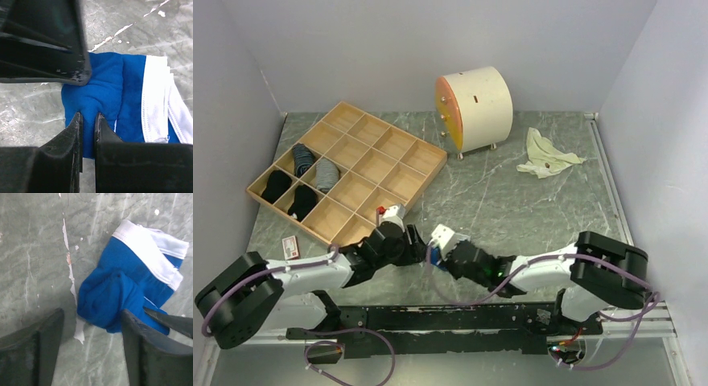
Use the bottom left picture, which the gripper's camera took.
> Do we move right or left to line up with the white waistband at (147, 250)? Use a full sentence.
Relative to my fingers, the white waistband at (147, 250) is on my right.
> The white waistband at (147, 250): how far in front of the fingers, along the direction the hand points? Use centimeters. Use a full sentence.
Only counting the approach direction, the white waistband at (147, 250) is forward of the fingertip plane by 4.8 cm.
